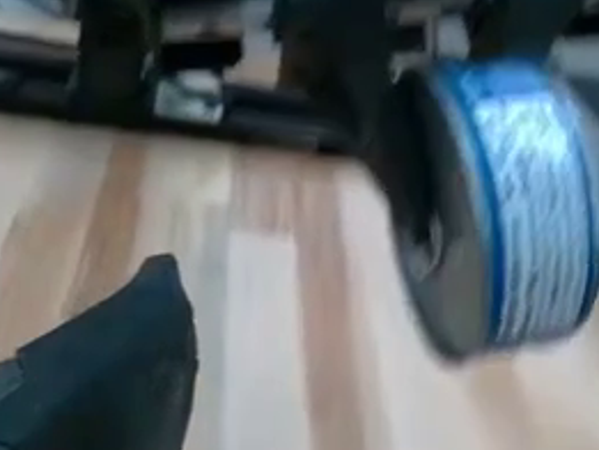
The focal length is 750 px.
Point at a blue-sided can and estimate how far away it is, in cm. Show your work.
Location: (503, 276)
Edge pixels: (493, 63), (505, 347)
Apparent span = √((505 - 493)² + (347 - 63)²) = 284 px
Real span ≈ 7.2 cm
Distance = focal length · real span / apparent span = 750 · 7.2 / 284 = 19.0 cm
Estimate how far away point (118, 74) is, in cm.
54.9
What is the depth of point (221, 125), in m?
0.573
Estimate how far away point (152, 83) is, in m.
0.573
